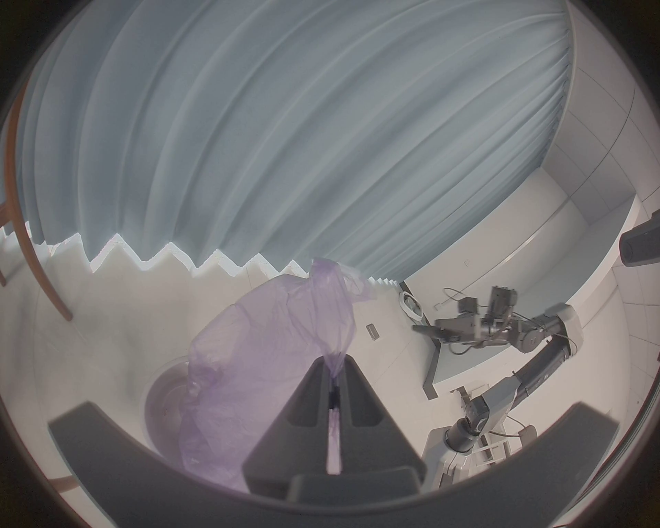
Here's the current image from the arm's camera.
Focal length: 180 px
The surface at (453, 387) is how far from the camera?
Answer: 107.7 cm.
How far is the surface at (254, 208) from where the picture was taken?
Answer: 56.1 cm.
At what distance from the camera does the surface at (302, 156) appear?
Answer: 45.7 cm.
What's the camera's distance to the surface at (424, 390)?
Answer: 118.3 cm.
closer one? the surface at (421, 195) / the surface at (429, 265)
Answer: The surface at (421, 195).
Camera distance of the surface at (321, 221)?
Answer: 70.0 cm.
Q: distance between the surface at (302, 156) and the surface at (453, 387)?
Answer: 180.7 cm.
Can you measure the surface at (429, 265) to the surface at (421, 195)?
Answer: 162.6 cm.
